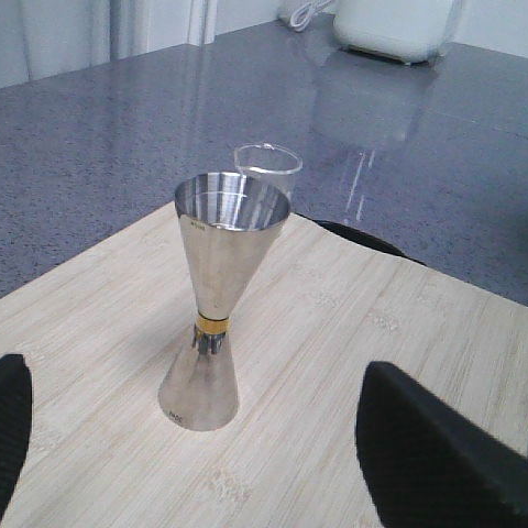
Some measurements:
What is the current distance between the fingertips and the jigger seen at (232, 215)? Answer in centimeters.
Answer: The fingertips are 12.7 cm from the jigger seen at (232, 215).
